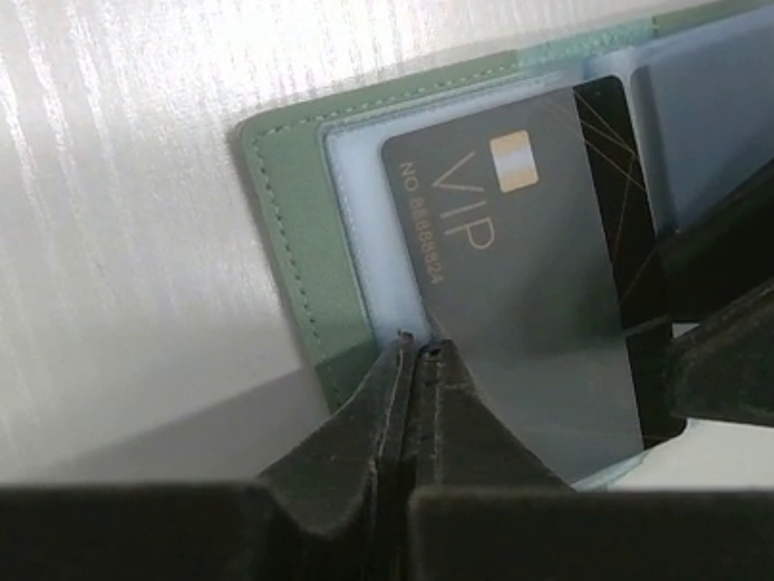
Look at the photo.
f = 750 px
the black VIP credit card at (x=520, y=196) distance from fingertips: 4cm
